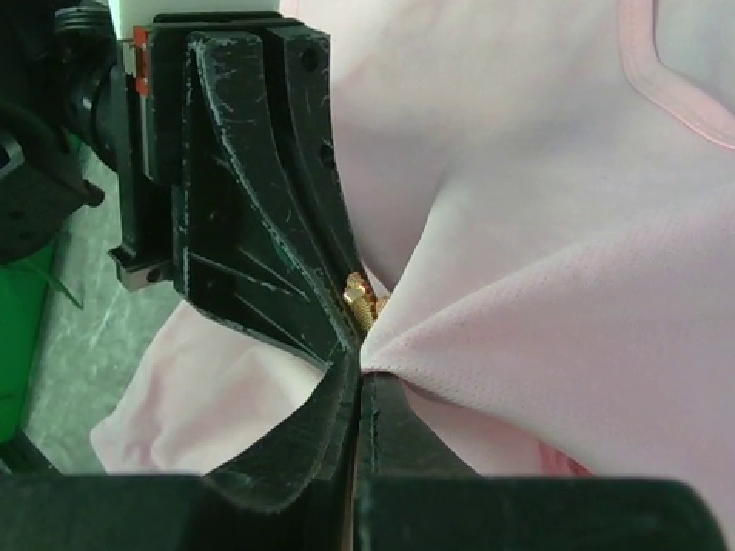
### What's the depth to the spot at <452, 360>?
15.5 centimetres.

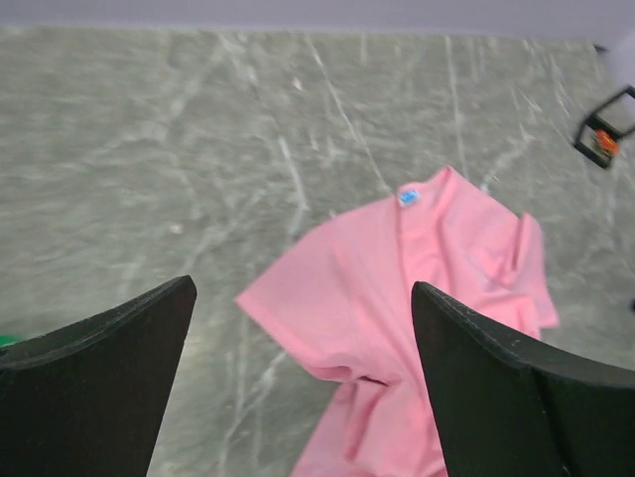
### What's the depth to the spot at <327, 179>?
48.1 centimetres.

